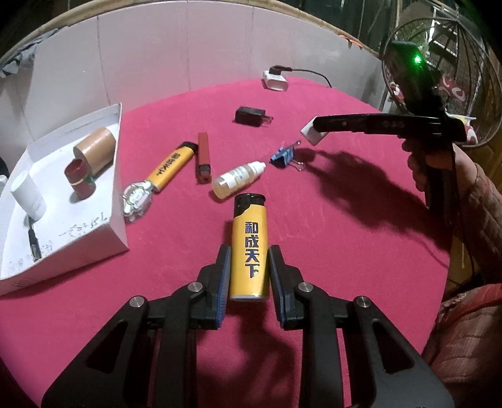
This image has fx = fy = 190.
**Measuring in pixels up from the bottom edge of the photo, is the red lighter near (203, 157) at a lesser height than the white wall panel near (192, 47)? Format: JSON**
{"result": "yes"}

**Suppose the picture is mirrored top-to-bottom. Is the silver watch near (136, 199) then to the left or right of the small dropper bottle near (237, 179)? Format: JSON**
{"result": "left"}

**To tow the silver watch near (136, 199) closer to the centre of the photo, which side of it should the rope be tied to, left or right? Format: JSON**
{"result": "right"}

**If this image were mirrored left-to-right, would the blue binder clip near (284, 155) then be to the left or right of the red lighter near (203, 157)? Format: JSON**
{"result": "left"}

